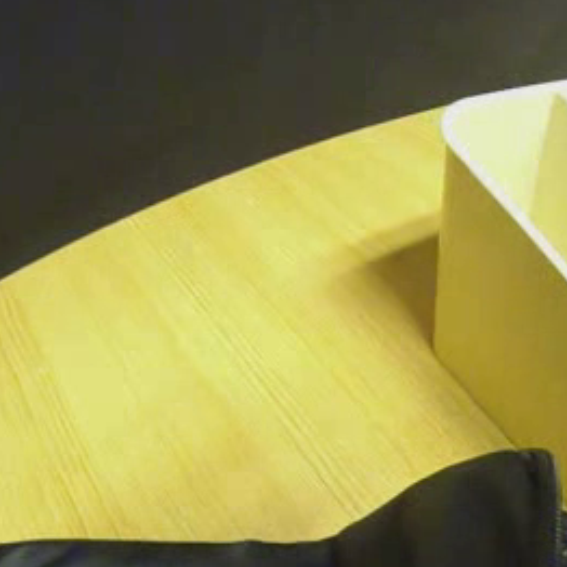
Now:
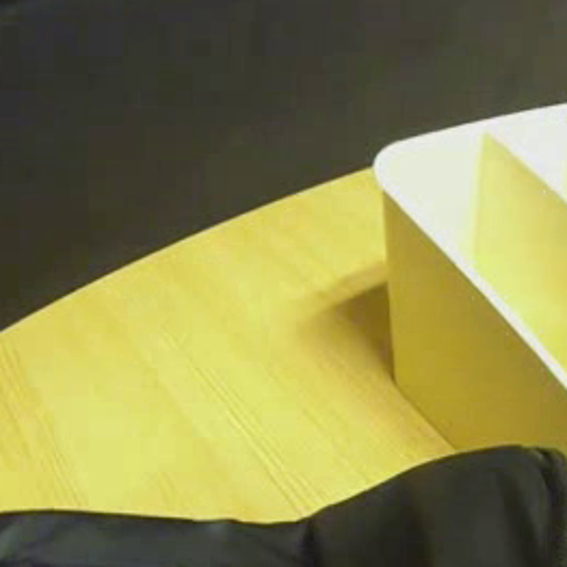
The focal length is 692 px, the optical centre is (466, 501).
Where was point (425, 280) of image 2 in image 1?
[483, 247]
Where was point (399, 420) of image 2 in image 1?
[436, 391]
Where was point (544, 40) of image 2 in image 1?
out of view
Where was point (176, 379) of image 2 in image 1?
[196, 338]
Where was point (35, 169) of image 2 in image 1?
[51, 107]
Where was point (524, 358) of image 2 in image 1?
out of view
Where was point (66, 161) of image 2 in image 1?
[85, 98]
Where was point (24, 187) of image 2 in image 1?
[38, 125]
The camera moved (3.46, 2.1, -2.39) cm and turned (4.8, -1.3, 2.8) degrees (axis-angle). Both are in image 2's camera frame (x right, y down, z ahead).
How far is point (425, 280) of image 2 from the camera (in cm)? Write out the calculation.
Same point in image 1: (483, 247)
Lens distortion: too large to triangulate
Depth by eye ≈ 34.1 cm
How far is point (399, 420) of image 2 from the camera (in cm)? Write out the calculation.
Same point in image 1: (436, 391)
Lens distortion: too large to triangulate
Depth by eye ≈ 45.2 cm
